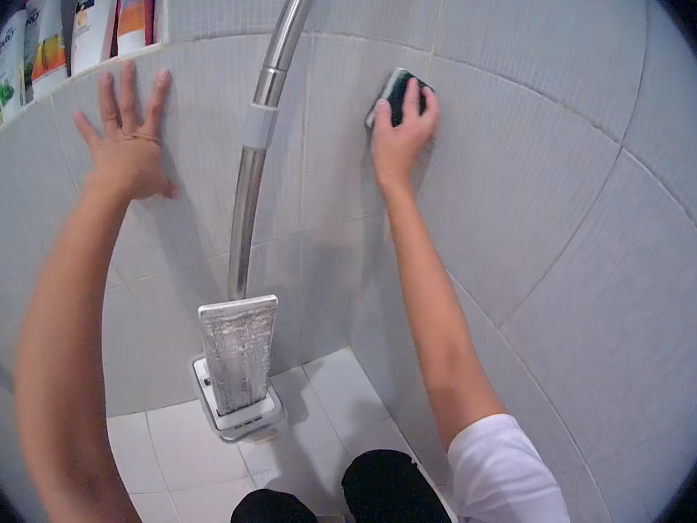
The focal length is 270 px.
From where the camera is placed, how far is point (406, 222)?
31.0 centimetres

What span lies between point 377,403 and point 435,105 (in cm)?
82.0

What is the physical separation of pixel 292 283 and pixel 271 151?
0.280 m

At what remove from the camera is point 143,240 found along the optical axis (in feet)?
0.910

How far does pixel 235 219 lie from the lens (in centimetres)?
23.4

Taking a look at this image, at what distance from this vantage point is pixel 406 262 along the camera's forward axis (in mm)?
311

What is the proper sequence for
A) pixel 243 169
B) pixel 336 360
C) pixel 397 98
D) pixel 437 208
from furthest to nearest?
1. pixel 336 360
2. pixel 437 208
3. pixel 397 98
4. pixel 243 169

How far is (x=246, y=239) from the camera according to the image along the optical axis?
0.833 ft

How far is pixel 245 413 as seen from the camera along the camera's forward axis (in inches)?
16.20

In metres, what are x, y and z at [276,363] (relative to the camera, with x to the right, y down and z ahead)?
(-0.217, 0.312, 0.749)

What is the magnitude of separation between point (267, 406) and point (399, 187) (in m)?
0.431

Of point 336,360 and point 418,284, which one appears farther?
point 336,360

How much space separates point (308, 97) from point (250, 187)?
145 millimetres

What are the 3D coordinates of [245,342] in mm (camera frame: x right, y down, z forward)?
(-136, 108, 323)

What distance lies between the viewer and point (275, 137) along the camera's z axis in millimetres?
289

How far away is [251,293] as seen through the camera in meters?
0.464

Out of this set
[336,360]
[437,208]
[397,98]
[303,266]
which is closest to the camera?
[397,98]

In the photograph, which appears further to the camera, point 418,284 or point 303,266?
point 303,266

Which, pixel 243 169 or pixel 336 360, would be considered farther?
pixel 336 360

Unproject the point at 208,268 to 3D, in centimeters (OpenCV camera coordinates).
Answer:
(-21.8, 1.1, 37.4)

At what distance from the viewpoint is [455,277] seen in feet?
1.298

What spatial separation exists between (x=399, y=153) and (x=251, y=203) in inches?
7.22

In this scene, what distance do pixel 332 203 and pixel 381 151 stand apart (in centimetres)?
13.8
